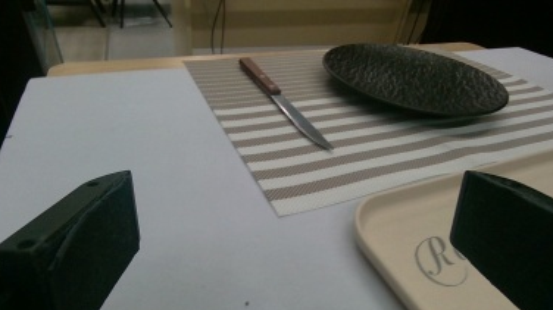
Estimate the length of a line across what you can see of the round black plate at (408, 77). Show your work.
Physical size ≈ 20.1 cm
Edges: (326, 55), (504, 104)
Apparent size = √((504 − 326)² + (104 − 55)²) = 185 px
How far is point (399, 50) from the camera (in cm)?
44.6
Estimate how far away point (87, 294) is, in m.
0.067
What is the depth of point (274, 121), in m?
0.307
